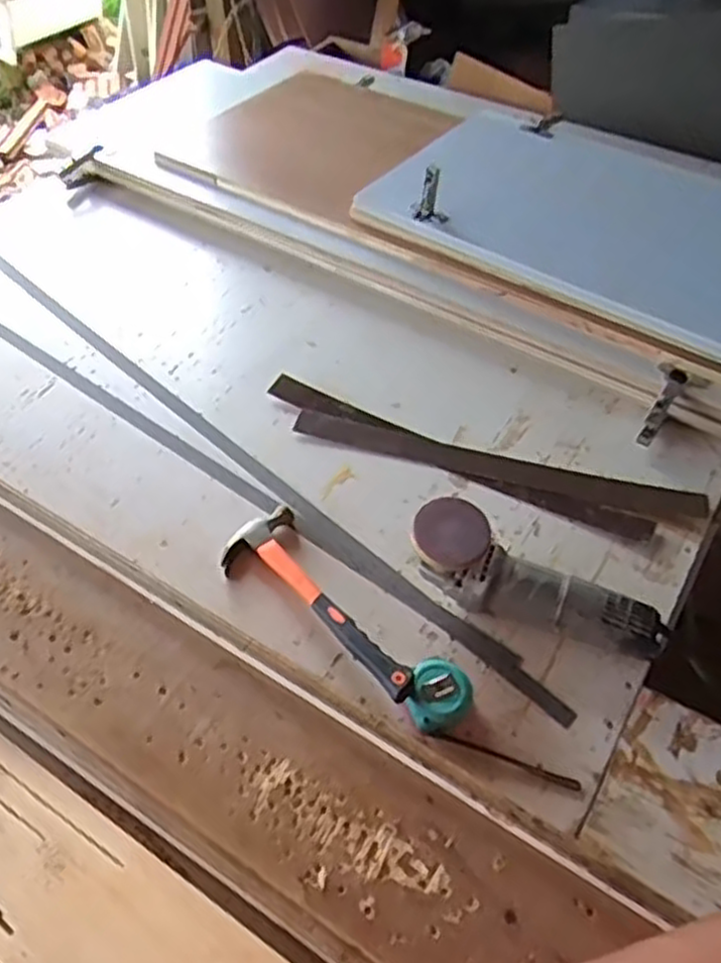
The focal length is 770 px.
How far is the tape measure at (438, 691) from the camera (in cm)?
72.8
